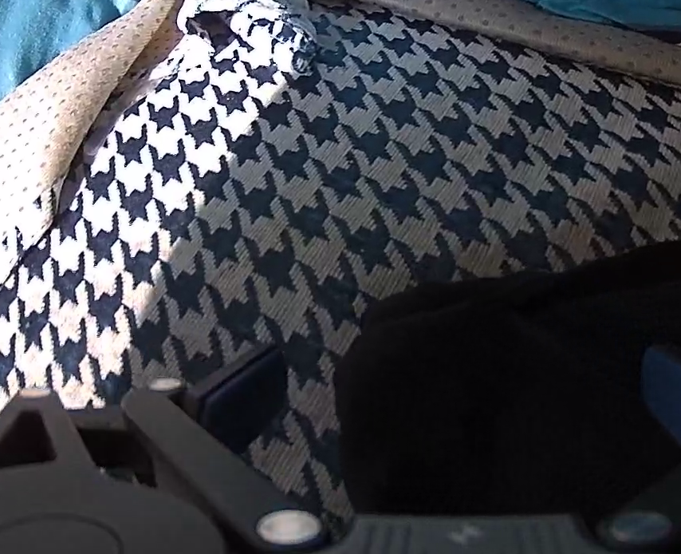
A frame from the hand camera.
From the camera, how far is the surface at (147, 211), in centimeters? 22.6 centimeters
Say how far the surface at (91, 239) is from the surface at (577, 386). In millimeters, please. 184 millimeters
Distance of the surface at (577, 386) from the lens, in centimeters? 14.2 centimeters
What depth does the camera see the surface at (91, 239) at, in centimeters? 22.3 centimeters
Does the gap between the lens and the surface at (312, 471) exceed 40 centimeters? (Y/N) N
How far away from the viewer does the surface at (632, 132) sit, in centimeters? 21.0 centimeters
